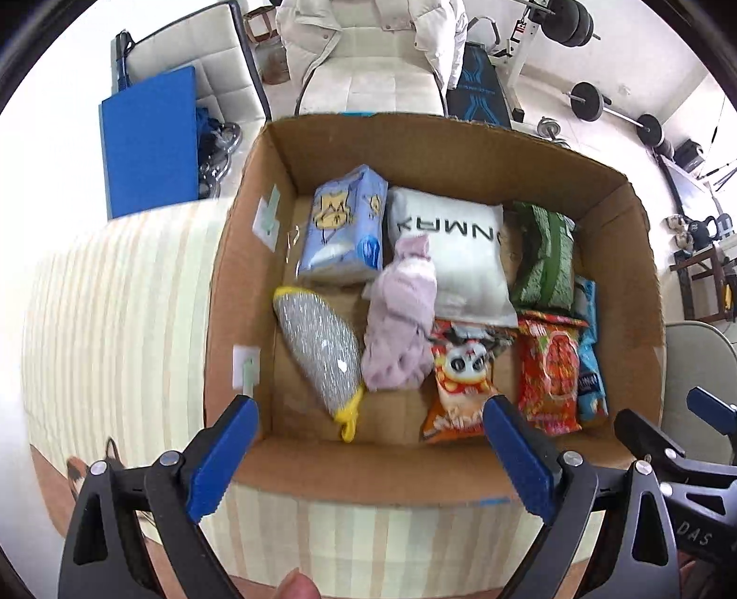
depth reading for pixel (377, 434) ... 24.4 centimetres
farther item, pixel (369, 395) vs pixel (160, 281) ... pixel (160, 281)
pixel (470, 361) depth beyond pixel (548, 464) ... 17.3 centimetres
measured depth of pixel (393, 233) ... 25.0 centimetres
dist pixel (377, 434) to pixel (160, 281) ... 31.7 centimetres
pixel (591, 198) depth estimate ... 22.7 centimetres
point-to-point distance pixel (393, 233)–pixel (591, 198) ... 22.3 centimetres
